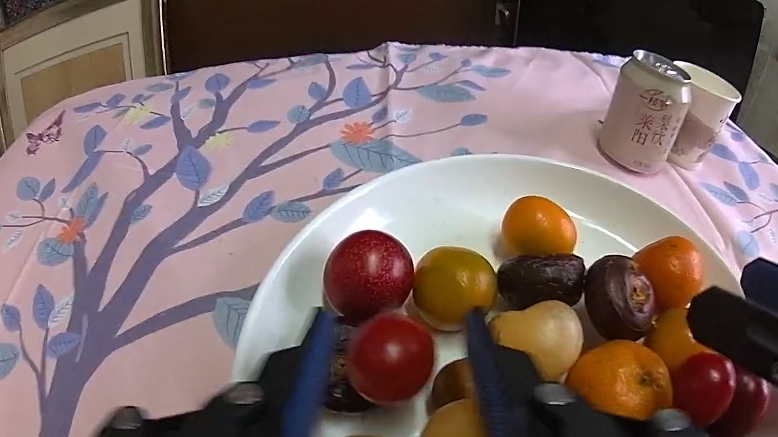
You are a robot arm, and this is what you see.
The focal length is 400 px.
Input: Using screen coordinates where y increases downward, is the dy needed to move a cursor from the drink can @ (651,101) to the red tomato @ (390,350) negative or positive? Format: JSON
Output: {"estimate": "positive"}
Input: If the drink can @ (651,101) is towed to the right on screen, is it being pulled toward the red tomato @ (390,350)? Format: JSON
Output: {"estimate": "no"}
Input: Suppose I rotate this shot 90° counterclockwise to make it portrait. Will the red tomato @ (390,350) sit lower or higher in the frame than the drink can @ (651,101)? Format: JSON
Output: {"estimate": "lower"}
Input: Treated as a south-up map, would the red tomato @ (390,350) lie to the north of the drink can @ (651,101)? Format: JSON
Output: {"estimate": "yes"}
